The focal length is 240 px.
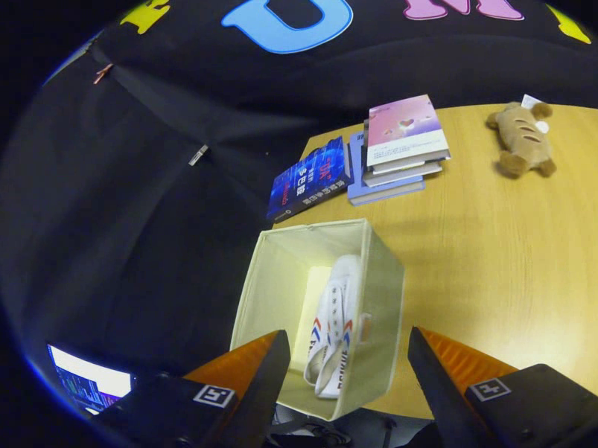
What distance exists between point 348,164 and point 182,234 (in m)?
0.713

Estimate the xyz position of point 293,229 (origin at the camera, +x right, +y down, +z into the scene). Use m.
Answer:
(-0.008, 0.009, 0.369)

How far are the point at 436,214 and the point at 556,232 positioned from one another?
23.9 cm

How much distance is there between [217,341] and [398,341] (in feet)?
2.716

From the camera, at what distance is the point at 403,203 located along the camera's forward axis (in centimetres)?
47.1

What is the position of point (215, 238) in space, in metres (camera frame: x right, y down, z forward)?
(-0.359, 0.065, 1.003)

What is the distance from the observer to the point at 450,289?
12.65 inches

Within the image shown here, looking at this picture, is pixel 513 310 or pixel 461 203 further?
pixel 461 203

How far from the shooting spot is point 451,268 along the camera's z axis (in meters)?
0.339

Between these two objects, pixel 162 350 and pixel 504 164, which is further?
pixel 162 350

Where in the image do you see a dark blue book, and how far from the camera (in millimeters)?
(309, 177), 622 millimeters

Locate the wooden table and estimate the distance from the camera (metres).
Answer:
(536, 259), 0.239 metres

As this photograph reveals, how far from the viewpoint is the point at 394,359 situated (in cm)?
31.5

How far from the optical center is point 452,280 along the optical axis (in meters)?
0.327

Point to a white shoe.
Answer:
[334, 326]

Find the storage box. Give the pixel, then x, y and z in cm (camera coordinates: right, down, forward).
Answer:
(283, 274), at (-3.1, 10.6, 44.0)

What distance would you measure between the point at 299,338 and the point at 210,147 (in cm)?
95.8

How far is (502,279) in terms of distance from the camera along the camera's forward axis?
0.269m

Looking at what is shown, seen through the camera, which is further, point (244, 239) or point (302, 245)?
point (244, 239)

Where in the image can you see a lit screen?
(89,385)

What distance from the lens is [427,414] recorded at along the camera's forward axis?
8.80 inches

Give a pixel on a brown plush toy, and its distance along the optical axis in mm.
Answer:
(525, 144), 281 mm

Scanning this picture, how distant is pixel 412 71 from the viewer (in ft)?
1.629
